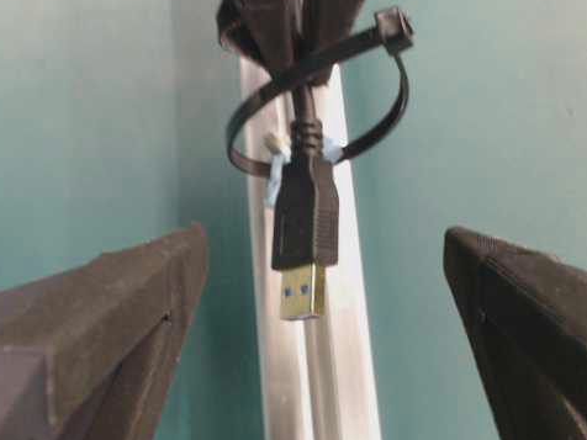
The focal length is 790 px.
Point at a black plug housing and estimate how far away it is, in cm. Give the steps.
Position in the image: (307, 203)
Opposite edges: (275, 211), (338, 213)
Size in pixels = √((338 − 275)² + (213 − 211)²) = 63 px
Physical size ≈ 1.5 cm
Depth = focal length × physical size ÷ size in pixels = 790 × 1.5 ÷ 63 = 18.8 cm
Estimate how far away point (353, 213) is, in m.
0.222
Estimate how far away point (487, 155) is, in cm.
26.1
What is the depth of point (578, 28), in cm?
27.7
